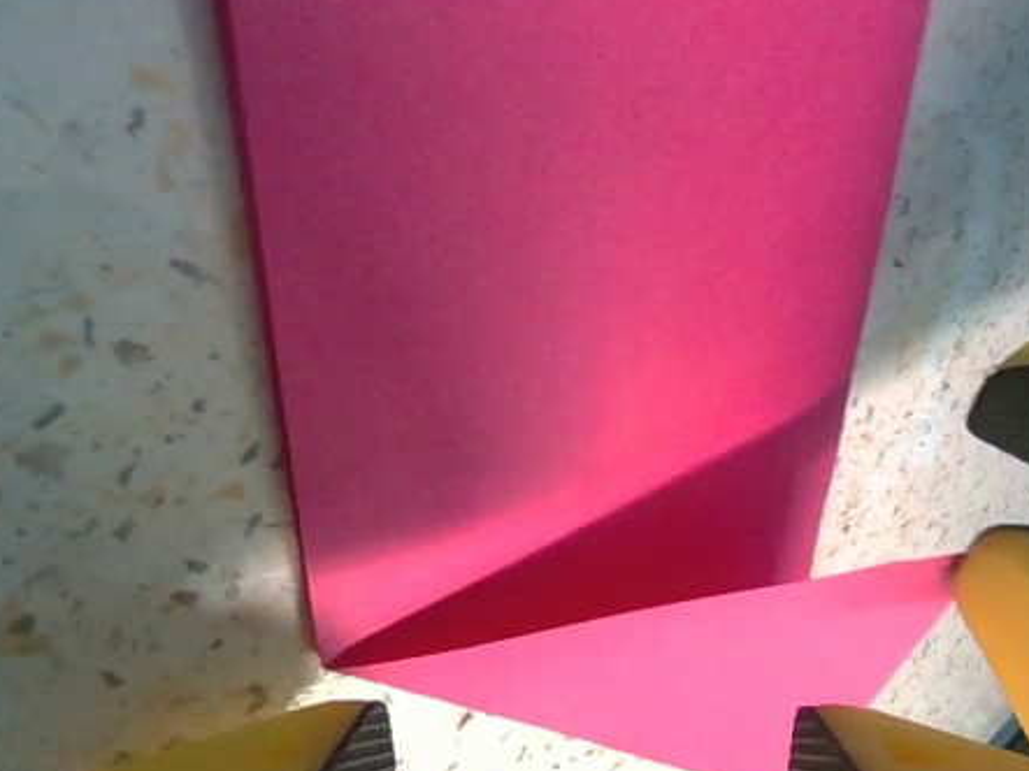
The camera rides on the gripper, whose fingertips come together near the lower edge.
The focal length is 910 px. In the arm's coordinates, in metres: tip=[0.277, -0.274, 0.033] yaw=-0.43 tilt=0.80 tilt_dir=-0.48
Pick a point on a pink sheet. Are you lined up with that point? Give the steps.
Pink sheet: pixel (570, 107)
Spot straight below the gripper: (458, 640)
Offset right in the picture ≈ 0.019 m
Offset up in the picture ≈ 0.058 m
Picture right, in the arm's axes = (cos(yaw), sin(yaw)) = (cos(-0.43), sin(-0.43)) = (0.909, -0.417)
Picture up, in the arm's axes = (-sin(yaw), cos(yaw)) = (0.417, 0.909)
Move = offset right * picture right + offset up * picture up = 0.019 * (0.909, -0.417) + 0.058 * (0.417, 0.909) = (0.041, 0.045) m
Goal = tip + move = (0.277, -0.274) + (0.041, 0.045) = (0.318, -0.229) m
Distance to move = sqrt(0.041^2 + 0.045^2) = 0.061 m
Lined up (within 0.02 m)? 0.061 >= 0.02, so no
